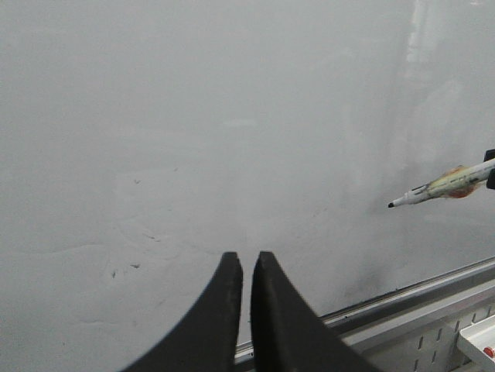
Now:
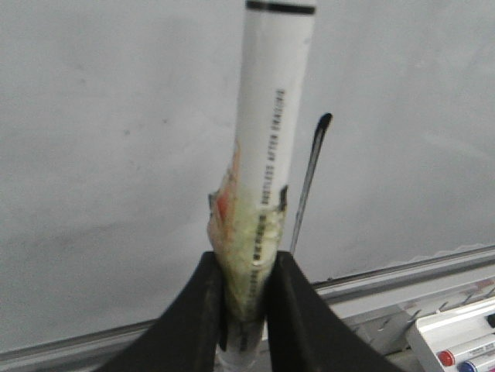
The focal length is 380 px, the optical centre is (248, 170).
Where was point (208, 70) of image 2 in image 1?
[333, 189]
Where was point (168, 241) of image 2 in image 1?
[321, 269]
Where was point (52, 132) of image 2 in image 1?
[288, 222]
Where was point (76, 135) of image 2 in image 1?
[294, 221]
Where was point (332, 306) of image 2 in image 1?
[401, 317]
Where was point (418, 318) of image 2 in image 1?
[460, 330]
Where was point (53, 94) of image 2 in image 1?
[290, 207]
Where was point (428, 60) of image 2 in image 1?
[407, 168]
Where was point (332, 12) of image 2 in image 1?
[369, 161]
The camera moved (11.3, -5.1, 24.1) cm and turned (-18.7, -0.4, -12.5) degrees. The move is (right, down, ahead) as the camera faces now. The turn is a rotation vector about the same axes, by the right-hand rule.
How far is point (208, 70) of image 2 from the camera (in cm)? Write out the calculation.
Match in image 1: (333, 189)
Lens distortion: small
With the camera's turn undone = (333, 189) rotated by (18.7, 0.4, 12.5) degrees = (346, 82)
Parallax in x = 346 - 208 = 138 px
Pixels from centre = 346 - 248 = 98 px
Depth = (focal length × move right - pixels from centre × move ahead) / parallax = (380 × 11.3 - 98 × 24.1) / 138 = (4294 - 2361.8) / 138 = 1932.2 / 138 = 14.0 cm
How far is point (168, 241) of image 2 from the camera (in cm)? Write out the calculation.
Match in image 1: (321, 269)
Lens distortion: small
With the camera's turn undone = (321, 269) rotated by (18.7, 0.4, 12.5) degrees = (312, 157)
Parallax in x = 312 - 168 = 144 px
Pixels from centre = 312 - 248 = 64 px
Depth = (focal length × move right - pixels from centre × move ahead) / parallax = (380 × 11.3 - 64 × 24.1) / 144 = (4294 - 1542.4) / 144 = 2751.6 / 144 = 19.1 cm
